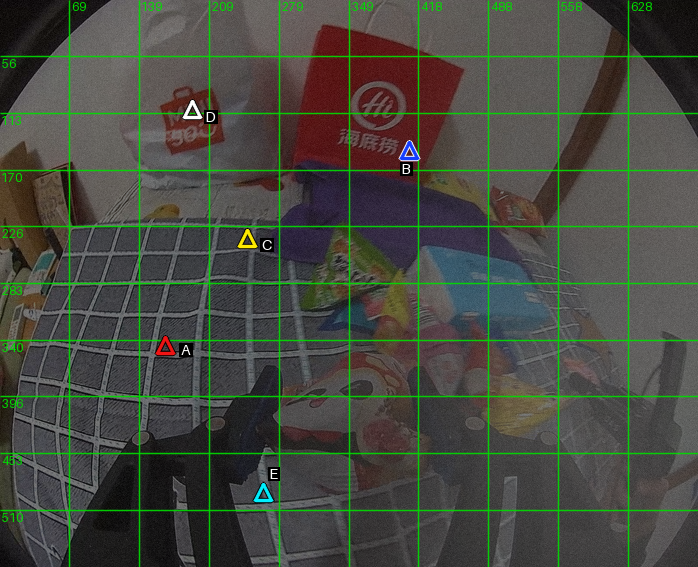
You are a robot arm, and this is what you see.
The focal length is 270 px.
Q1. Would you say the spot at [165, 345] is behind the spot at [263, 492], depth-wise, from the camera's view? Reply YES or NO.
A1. YES

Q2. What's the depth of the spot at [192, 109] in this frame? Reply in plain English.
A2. The camera sees the spot at [192, 109] at a depth of 9.6 inches.

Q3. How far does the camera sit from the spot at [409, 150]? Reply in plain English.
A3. From the lens, the spot at [409, 150] is about 15.2 inches away.

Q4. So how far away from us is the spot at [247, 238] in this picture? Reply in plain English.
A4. From the viewpoint of this photo, the spot at [247, 238] is 10.7 inches away.

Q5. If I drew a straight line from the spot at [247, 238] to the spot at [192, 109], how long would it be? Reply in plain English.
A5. The vector from the spot at [247, 238] to the spot at [192, 109] has a length of 8.3 inches.

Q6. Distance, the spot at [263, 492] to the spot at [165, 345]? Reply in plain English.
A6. The vector from the spot at [263, 492] to the spot at [165, 345] has a length of 5.3 inches.

